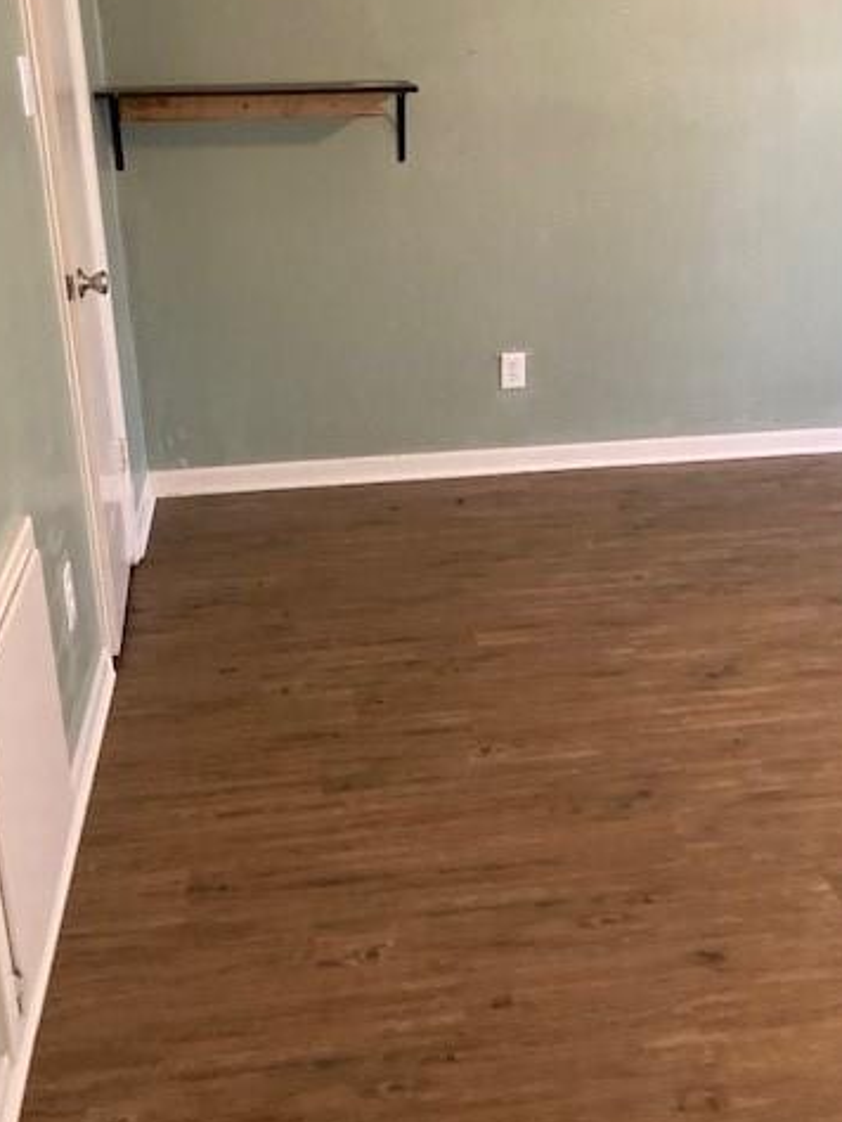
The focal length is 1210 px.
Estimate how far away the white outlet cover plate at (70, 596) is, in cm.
241.6
